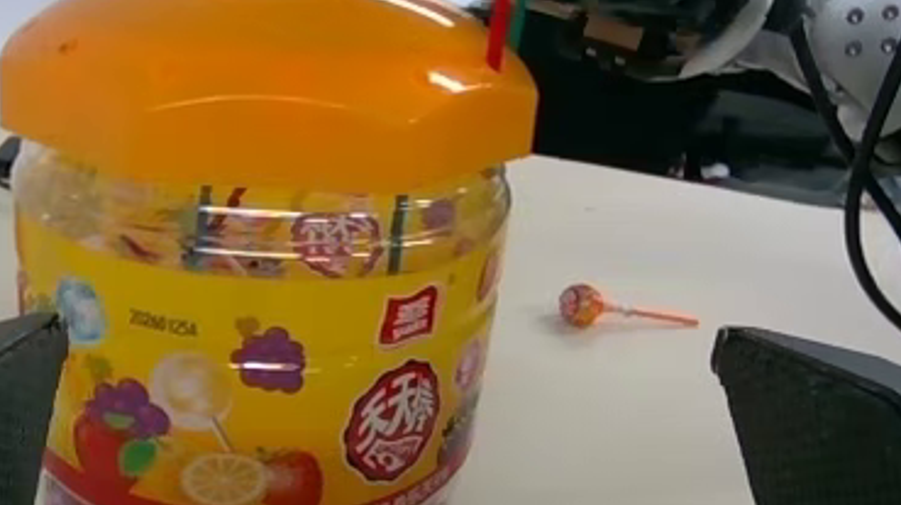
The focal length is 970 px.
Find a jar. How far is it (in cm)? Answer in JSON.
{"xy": [262, 193], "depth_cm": 20.9}
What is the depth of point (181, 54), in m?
0.209
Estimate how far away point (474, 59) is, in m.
0.222
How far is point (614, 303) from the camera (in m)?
0.557
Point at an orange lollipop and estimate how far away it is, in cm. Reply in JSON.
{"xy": [582, 303], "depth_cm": 51.4}
